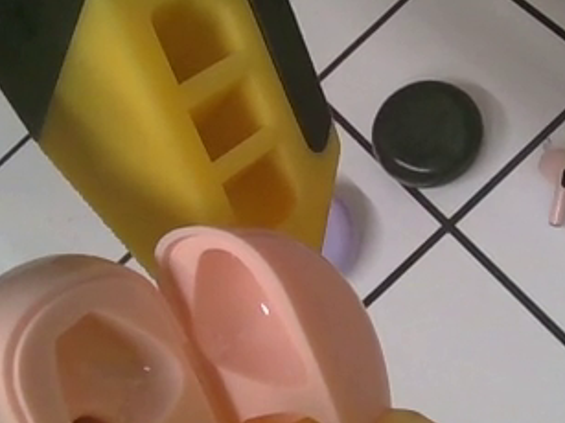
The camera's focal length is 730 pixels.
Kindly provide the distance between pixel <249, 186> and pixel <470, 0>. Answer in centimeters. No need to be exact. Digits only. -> 28
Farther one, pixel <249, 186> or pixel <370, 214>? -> pixel <370, 214>
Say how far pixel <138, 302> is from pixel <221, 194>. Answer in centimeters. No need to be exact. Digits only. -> 2
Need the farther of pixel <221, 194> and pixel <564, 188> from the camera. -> pixel <564, 188>
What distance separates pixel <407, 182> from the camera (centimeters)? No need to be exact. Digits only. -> 31
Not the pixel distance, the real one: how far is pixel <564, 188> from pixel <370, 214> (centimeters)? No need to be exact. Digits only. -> 8
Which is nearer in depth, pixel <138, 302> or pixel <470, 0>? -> pixel <138, 302>
